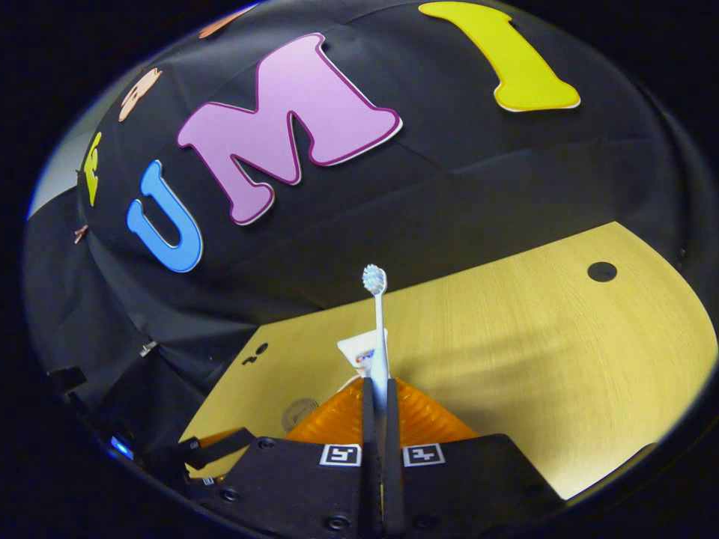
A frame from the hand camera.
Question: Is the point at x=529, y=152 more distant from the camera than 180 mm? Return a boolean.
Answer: true

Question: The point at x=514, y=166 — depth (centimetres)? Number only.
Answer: 27.7

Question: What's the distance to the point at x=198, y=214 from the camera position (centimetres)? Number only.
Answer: 42.5

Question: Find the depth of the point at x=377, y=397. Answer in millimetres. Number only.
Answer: 117

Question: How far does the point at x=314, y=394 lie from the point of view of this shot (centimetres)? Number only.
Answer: 37.8

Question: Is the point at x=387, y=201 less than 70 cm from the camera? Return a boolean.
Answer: true

